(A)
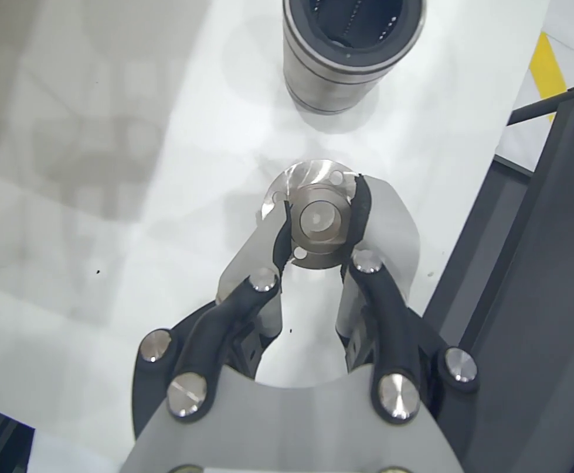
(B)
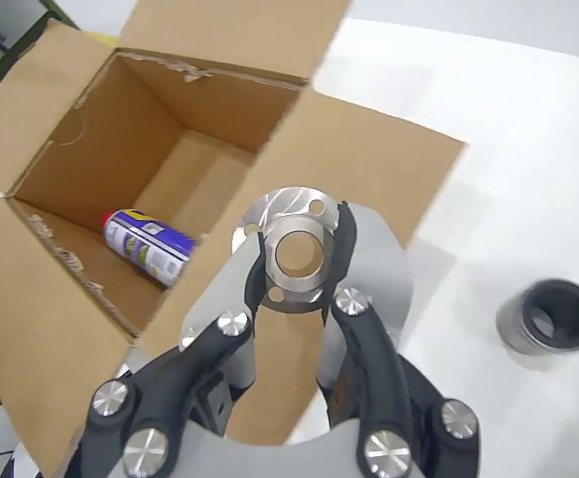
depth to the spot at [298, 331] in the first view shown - 0.185m.
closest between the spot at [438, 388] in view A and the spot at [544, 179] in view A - The spot at [438, 388] in view A.
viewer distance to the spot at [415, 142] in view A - 0.158m.
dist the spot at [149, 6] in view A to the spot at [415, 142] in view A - 0.174m.
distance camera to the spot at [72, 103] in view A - 0.158m.
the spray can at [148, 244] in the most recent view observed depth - 0.365m.
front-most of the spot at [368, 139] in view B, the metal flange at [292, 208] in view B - The metal flange at [292, 208] in view B.
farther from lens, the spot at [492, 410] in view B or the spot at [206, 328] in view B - The spot at [492, 410] in view B.
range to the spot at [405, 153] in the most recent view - 0.198m.
